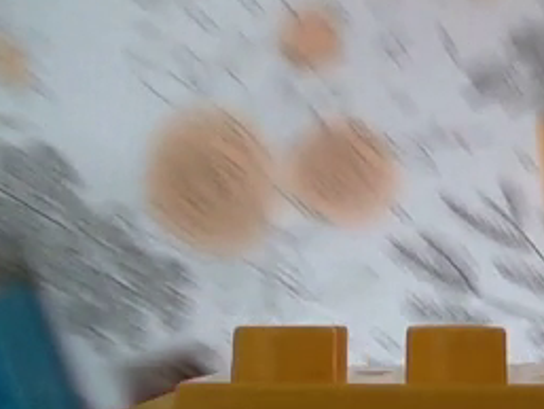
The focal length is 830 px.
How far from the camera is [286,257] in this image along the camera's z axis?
9.55 inches

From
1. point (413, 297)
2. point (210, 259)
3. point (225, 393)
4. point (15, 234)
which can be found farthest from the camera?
point (15, 234)

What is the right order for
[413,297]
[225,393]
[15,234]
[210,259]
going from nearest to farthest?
[225,393]
[413,297]
[210,259]
[15,234]

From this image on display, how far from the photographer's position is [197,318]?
0.260 meters

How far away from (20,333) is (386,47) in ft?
0.464

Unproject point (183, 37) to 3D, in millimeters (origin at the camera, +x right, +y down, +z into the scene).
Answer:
(-25, -49, 246)

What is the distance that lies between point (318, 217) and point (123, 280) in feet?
0.226

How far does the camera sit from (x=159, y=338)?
0.876 feet

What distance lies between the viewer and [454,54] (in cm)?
21.0

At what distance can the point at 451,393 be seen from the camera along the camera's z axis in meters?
0.066

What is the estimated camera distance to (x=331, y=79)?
0.227 metres

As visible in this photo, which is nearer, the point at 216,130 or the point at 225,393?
the point at 225,393

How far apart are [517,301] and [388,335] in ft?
0.125

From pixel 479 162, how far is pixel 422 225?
0.94 inches

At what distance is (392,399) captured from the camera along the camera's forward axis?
0.218 ft

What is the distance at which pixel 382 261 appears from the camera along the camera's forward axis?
0.229 metres

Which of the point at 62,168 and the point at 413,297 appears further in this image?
the point at 62,168

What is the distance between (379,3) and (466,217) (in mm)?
62

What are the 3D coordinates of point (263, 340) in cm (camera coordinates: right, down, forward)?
(0.0, 1.1, 7.4)

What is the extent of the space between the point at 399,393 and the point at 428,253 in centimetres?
16.0

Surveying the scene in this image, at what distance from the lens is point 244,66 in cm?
23.8

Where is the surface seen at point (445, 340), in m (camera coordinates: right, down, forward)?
(0.015, 0.012, 0.071)
